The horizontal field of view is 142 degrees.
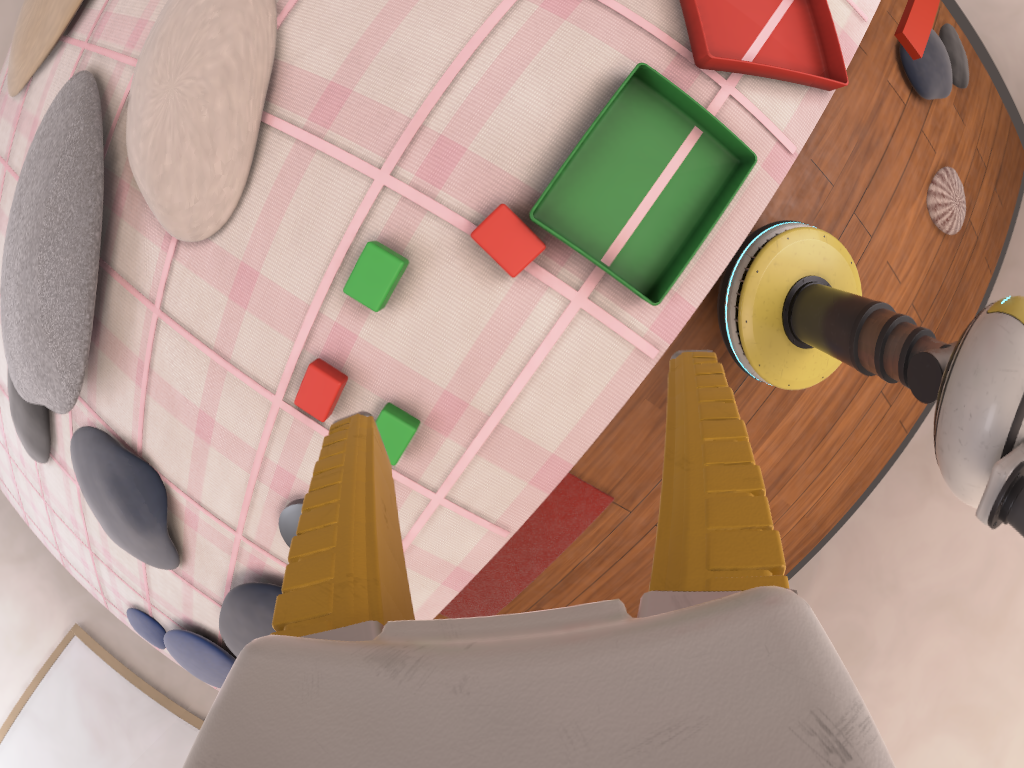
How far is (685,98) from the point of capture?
406 millimetres

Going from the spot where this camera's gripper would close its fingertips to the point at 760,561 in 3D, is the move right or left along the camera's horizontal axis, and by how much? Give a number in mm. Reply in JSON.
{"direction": "right", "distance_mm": 36}

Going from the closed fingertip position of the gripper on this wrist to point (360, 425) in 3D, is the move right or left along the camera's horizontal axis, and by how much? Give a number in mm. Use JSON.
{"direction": "left", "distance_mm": 63}

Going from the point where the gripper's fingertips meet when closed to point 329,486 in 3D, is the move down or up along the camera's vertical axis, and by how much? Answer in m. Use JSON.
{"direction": "down", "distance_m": 0.018}

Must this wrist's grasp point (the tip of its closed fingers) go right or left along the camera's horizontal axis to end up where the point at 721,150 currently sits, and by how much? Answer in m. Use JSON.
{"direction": "right", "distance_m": 0.286}

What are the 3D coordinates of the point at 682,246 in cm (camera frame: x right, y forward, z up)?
(23.3, 51.2, 18.8)

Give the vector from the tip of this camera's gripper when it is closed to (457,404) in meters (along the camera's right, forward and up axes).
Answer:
(-0.085, 0.441, -0.019)

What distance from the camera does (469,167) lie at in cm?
48.8

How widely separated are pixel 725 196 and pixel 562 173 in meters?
0.220

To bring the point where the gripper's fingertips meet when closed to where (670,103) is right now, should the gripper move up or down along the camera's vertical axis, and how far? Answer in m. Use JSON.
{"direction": "up", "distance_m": 0.389}

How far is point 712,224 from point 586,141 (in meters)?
0.194

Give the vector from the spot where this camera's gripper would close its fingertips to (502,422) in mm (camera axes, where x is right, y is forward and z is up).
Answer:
(-19, 450, -46)

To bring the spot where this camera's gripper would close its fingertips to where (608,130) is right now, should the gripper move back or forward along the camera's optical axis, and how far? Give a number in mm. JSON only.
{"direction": "forward", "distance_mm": 293}

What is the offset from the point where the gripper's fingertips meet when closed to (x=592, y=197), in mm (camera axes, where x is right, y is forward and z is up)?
(100, 327, 255)

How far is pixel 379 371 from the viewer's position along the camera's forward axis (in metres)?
0.593

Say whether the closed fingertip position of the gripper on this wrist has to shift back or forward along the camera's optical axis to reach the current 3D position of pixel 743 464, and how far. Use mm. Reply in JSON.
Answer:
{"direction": "back", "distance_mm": 87}

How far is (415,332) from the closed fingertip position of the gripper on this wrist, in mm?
435

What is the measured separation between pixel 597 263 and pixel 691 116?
25.8 cm

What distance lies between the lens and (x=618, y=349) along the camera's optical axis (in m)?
0.573

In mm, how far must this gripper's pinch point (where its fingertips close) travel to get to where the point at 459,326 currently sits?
416
